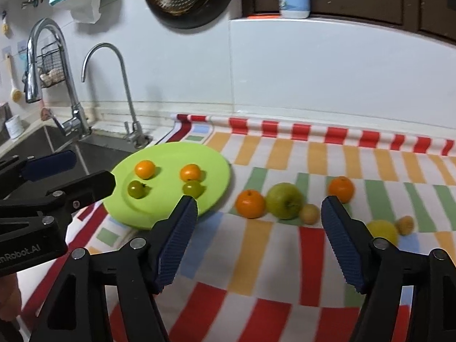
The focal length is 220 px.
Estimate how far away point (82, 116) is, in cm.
52.6
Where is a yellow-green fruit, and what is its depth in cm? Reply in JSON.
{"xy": [385, 229], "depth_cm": 20.6}
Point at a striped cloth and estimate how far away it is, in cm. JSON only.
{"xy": [256, 288], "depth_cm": 19.9}
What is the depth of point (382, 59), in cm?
36.7
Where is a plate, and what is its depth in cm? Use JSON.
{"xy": [142, 213], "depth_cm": 27.8}
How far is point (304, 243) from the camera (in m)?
0.250
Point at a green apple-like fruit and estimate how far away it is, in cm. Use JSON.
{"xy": [285, 200], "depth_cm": 27.0}
